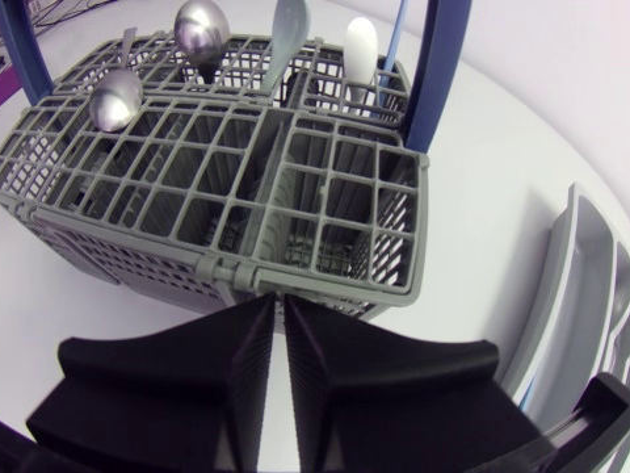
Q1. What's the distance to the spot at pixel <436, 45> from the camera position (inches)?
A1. approximately 3.0 inches

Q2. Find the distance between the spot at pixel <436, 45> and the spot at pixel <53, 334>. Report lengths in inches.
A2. approximately 11.6 inches

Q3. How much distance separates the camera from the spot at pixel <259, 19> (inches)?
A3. approximately 16.2 inches

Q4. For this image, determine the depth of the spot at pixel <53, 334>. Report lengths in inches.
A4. approximately 6.2 inches

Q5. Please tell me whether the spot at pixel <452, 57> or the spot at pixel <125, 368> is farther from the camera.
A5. the spot at pixel <452, 57>

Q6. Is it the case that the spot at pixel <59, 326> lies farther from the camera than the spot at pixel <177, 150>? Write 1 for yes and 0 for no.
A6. 1

